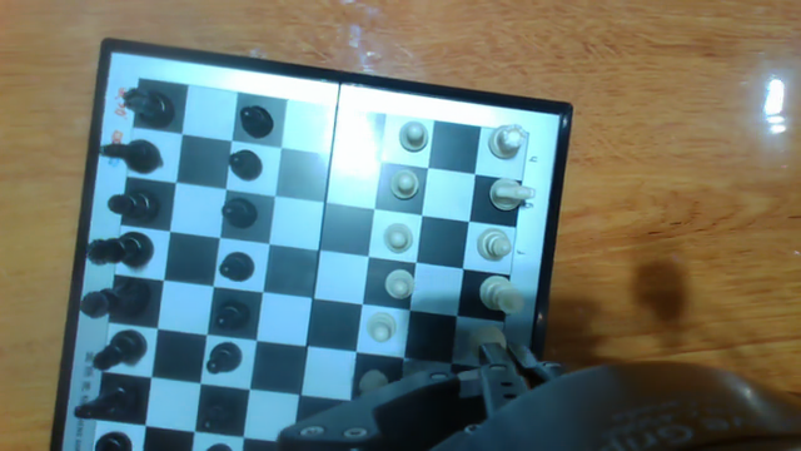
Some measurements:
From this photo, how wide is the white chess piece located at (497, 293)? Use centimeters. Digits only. 2.0
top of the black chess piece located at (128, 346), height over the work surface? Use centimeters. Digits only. 4.0
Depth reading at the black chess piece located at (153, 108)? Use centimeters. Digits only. 24.8
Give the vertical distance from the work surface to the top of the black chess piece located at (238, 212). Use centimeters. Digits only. 2.7
